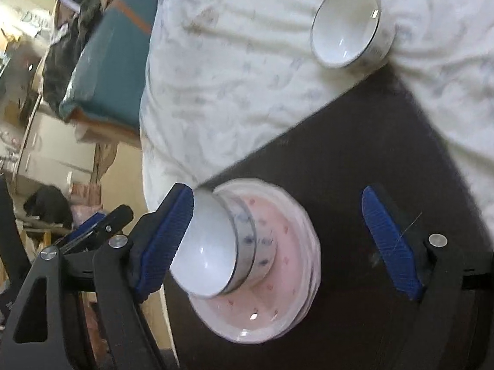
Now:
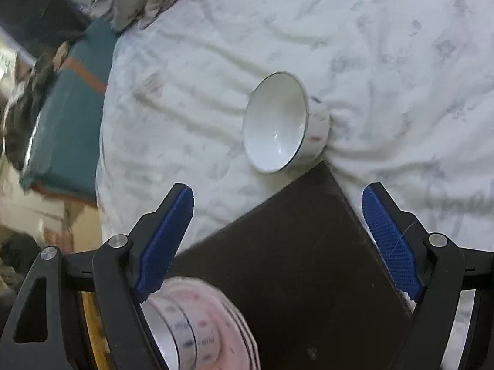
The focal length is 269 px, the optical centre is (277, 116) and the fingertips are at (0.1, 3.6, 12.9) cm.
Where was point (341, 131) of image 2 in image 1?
[404, 36]
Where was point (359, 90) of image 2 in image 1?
[419, 5]
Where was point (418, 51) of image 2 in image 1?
out of view
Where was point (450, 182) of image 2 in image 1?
out of view
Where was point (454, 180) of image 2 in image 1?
out of view
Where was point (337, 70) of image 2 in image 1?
out of view
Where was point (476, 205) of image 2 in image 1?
out of view
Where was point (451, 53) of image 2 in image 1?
out of view
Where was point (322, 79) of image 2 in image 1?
out of view
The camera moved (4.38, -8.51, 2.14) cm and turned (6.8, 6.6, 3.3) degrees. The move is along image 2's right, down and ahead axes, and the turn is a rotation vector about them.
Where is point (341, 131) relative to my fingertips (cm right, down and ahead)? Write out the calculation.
Same point in image 1: (404, 36)
Lens distortion: too large to triangulate
Depth by eye ≈ 29.3 cm
Right of the camera = (x - centre x) · depth / focal length = (341 - 277) · 29.3 / 269 = 7.0 cm
Down from the camera = (y - centre y) · depth / focal length = (131 - 116) · 29.3 / 269 = 1.6 cm
Offset = (right, down, depth) - fingertips = (7.0, 1.6, 29.3) - (0.1, 3.6, 12.9) = (6.9, -2.0, 16.4) cm
Between the fingers? no
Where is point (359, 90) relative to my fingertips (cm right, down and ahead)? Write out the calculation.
Same point in image 1: (419, 5)
Lens distortion: too large to triangulate
Depth by eye ≈ 29.6 cm
Right of the camera ≈ 9.3 cm
Down from the camera ≈ -3.0 cm
Offset = (right, down, depth) - fingertips = (9.3, -3.0, 29.6) - (0.1, 3.6, 12.9) = (9.2, -6.6, 16.7) cm
Between the fingers? no
